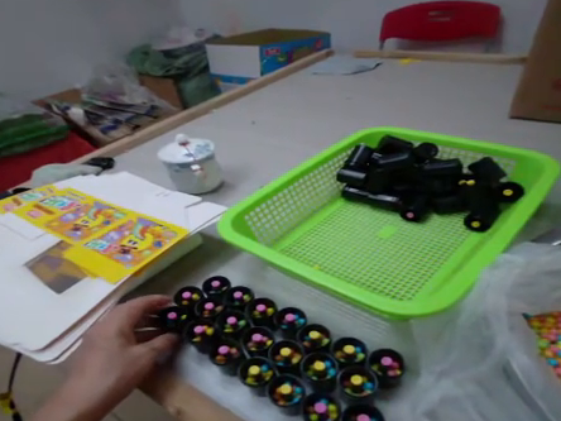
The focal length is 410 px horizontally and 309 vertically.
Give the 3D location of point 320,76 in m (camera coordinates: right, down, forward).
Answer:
(0.103, -0.460, 1.060)

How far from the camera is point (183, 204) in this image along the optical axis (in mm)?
509

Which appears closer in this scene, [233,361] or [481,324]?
[481,324]

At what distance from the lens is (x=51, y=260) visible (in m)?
0.447

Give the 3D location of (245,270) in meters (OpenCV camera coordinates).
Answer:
(-0.044, 0.098, 0.491)

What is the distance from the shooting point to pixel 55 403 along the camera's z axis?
282 mm

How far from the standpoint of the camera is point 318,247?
50.4cm

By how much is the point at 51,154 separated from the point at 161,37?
3.269ft

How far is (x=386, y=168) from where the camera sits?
0.523 metres

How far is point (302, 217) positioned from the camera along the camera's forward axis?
54.0 cm

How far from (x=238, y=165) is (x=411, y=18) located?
1331mm

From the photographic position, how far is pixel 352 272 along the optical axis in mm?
453

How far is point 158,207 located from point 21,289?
187mm

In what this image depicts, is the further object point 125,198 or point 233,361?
point 125,198

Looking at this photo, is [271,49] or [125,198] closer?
[125,198]

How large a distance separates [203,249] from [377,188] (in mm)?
252

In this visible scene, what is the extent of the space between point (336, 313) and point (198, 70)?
183.9cm

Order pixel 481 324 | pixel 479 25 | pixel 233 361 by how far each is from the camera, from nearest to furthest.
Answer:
pixel 481 324, pixel 233 361, pixel 479 25

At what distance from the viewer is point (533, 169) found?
1.539 ft

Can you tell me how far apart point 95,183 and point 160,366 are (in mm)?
374

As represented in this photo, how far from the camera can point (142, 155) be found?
800mm

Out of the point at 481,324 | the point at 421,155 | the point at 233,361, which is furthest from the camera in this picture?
the point at 421,155

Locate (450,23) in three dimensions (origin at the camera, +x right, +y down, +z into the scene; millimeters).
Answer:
(631, -924, 1537)
